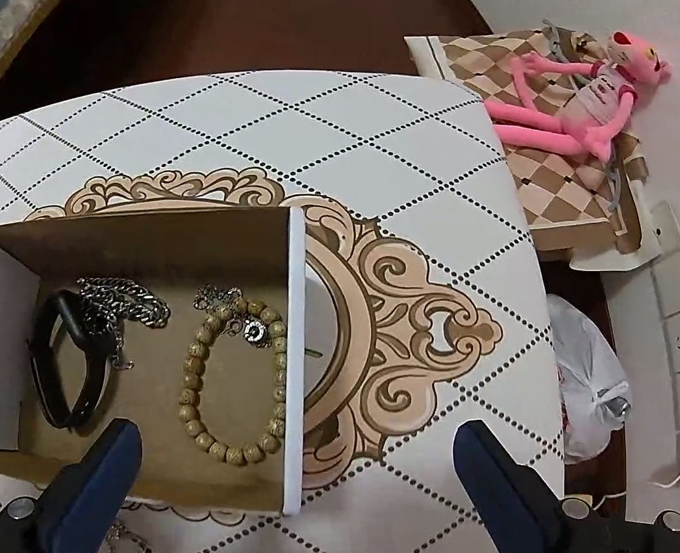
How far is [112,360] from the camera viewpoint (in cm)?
19.6

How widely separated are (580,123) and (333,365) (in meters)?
0.603

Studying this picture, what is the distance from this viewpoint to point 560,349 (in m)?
0.548

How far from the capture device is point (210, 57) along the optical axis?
37.32 inches

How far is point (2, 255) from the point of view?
0.168 meters

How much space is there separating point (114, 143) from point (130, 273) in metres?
0.126

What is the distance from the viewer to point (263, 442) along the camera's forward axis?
7.20 inches

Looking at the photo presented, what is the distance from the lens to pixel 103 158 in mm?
254

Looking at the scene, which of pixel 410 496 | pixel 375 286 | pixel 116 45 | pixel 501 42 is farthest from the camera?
pixel 116 45

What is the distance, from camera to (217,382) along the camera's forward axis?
198 millimetres

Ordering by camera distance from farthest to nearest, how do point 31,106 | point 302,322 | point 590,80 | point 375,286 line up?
1. point 31,106
2. point 590,80
3. point 375,286
4. point 302,322

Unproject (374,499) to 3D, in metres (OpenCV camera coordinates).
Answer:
(0.020, 0.113, 0.183)

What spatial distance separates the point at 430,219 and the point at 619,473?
2.197 ft

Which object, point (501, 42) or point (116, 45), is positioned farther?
point (116, 45)

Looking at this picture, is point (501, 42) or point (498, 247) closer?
point (498, 247)

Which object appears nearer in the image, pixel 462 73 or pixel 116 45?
pixel 462 73

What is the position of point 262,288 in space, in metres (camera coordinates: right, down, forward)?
(-0.042, 0.006, 0.215)

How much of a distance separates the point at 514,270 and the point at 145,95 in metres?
0.309

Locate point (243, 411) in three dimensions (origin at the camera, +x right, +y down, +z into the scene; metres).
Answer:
(-0.049, 0.069, 0.193)

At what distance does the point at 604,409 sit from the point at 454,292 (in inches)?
18.15

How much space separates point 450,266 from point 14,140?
380mm

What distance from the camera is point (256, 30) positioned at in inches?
39.79

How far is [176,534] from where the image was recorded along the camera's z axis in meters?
0.165
